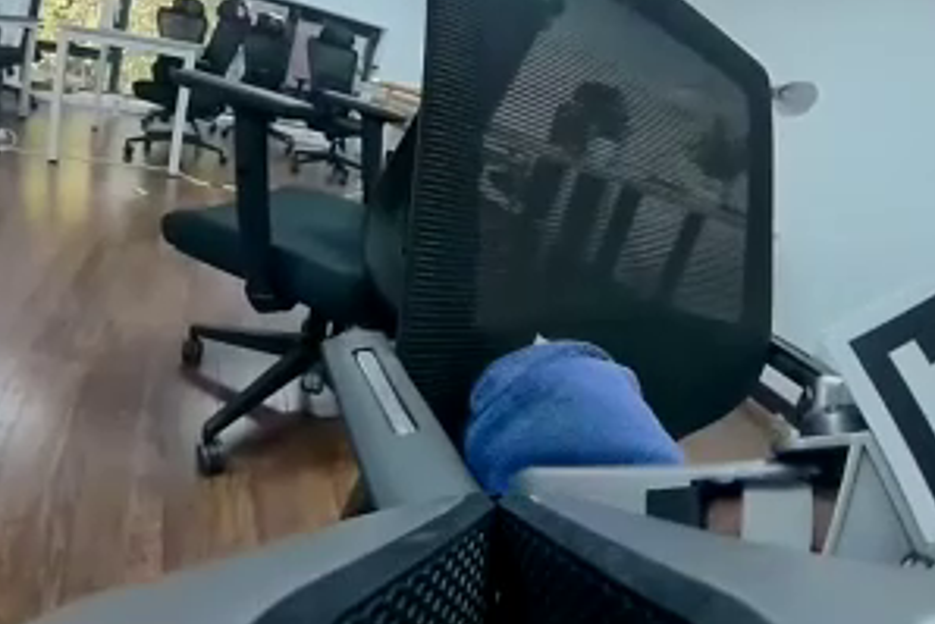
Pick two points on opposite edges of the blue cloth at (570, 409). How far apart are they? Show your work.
Physical size ≈ 7.7 cm
Edge pixels: (469, 427), (642, 397)
Size in pixels = √((642 − 469)² + (427 − 397)²) = 176 px
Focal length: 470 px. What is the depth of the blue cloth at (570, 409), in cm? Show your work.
Distance from the camera = focal length × physical size / size in pixels = 470 × 7.7 / 176 = 20.6 cm
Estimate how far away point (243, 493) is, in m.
0.823
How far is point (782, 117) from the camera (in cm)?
196.7
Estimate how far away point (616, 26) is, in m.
0.383
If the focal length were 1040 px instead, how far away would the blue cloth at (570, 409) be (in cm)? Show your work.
Distance from the camera = focal length × physical size / size in pixels = 1040 × 7.7 / 176 = 45.5 cm
